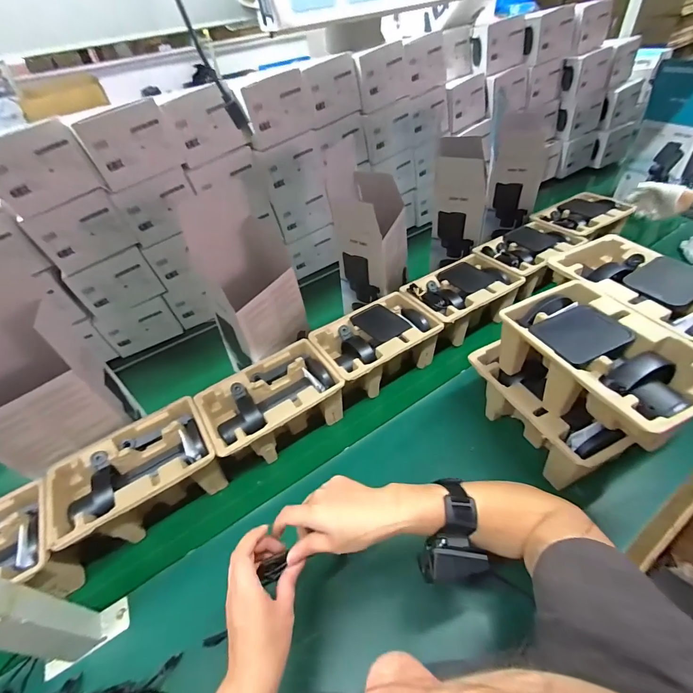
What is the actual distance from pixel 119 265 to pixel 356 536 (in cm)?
71.7

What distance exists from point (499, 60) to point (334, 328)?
3.312 ft

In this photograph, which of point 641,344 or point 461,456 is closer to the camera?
point 641,344

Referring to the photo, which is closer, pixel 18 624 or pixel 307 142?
pixel 18 624

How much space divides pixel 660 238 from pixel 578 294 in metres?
0.800

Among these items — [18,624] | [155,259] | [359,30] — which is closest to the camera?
[18,624]

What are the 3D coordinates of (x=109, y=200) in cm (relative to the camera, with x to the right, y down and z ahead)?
(-45.2, -27.8, 68.0)

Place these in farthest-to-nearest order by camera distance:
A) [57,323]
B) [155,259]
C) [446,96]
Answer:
[446,96] → [155,259] → [57,323]

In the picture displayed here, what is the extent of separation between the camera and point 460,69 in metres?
1.073

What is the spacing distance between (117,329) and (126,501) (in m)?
0.465

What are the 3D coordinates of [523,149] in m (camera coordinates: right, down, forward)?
(0.436, -0.483, 0.876)

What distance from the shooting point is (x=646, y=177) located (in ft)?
3.476

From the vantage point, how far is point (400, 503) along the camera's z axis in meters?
0.369

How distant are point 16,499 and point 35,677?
222 millimetres

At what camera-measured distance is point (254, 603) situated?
337mm

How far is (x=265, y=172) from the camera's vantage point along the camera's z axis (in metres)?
0.807

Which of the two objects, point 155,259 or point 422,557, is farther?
point 155,259

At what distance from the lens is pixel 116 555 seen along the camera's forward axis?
0.547m

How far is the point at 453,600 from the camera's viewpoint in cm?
44.9

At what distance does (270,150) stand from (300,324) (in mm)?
407

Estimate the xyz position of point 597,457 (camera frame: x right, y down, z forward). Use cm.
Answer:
(32.6, 14.4, 46.4)

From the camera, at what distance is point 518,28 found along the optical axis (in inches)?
40.79

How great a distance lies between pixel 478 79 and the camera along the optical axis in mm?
1052
